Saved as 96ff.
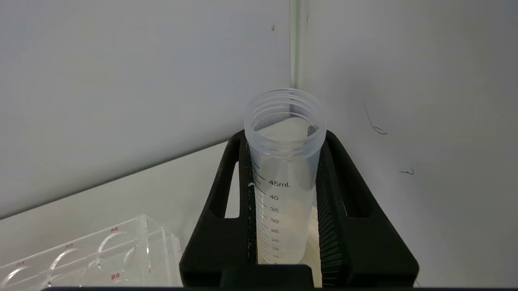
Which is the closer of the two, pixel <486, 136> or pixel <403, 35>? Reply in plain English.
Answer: I'd say pixel <486, 136>.
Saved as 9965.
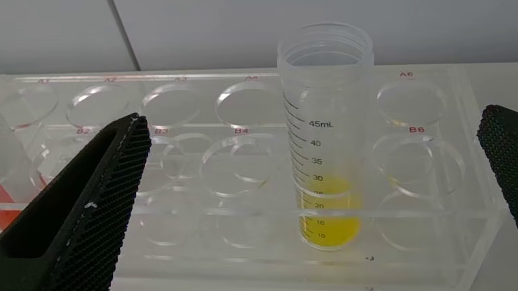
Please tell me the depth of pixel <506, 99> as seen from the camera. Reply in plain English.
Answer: 28.2 centimetres.
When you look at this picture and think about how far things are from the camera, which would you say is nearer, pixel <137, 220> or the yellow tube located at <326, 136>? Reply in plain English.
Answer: Looks like the yellow tube located at <326, 136>.
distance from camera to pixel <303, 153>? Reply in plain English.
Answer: The camera is 15.3 centimetres from pixel <303, 153>.
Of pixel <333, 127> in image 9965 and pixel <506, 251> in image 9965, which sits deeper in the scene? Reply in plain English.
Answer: Pixel <506, 251> in image 9965 is the farther one.
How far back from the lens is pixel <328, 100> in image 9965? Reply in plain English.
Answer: 13.4 centimetres or so.
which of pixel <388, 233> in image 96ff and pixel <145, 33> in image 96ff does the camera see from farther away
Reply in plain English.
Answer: Pixel <145, 33> in image 96ff is deeper.
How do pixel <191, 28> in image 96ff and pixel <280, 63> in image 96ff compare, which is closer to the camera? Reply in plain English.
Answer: The closer one is pixel <191, 28> in image 96ff.
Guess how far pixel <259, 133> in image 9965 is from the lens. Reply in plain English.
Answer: That's 23.7 centimetres.
